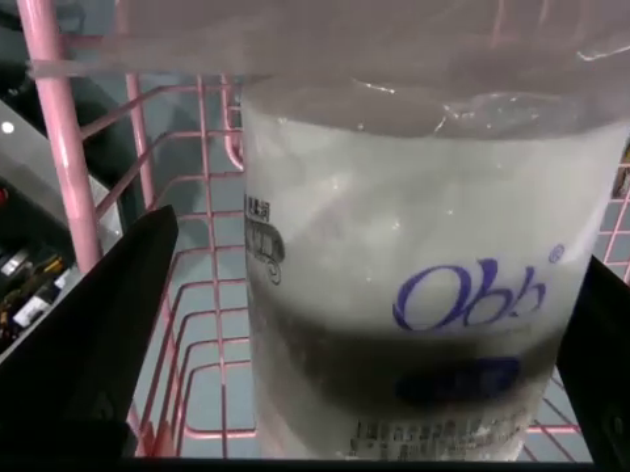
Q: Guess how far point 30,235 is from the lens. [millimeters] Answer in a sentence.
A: Point 30,235 lies at roughly 606 mm from the camera.
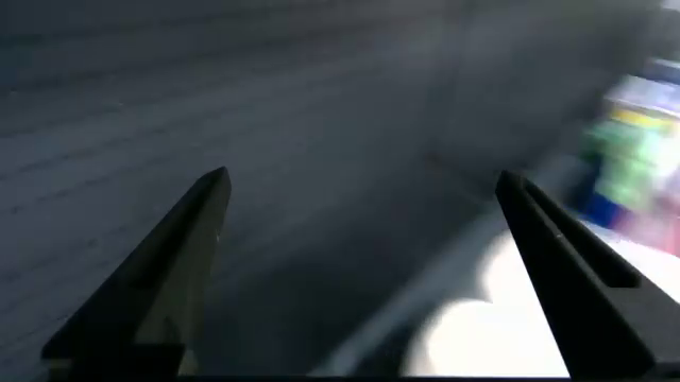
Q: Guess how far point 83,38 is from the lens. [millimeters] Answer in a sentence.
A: Point 83,38 lies at roughly 234 mm from the camera.
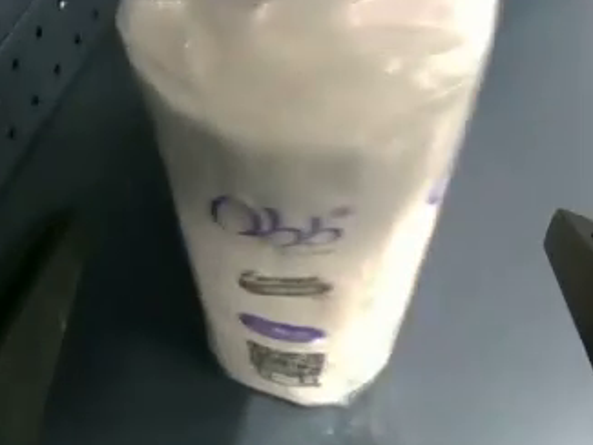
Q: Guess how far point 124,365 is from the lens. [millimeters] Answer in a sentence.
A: Point 124,365 lies at roughly 241 mm from the camera.
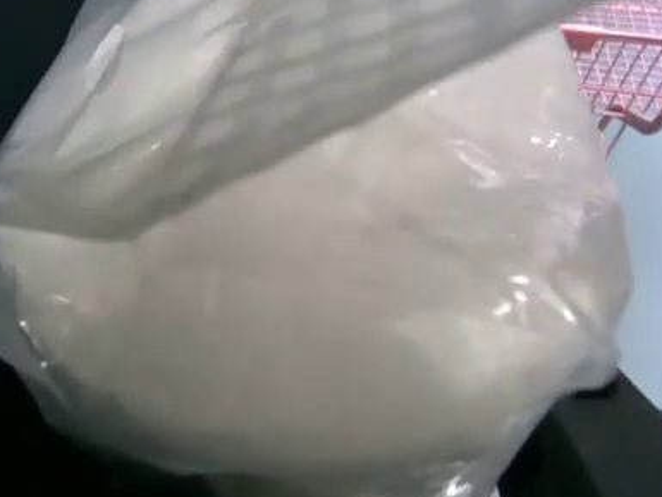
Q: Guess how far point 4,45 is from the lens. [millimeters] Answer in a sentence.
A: Point 4,45 lies at roughly 328 mm from the camera.
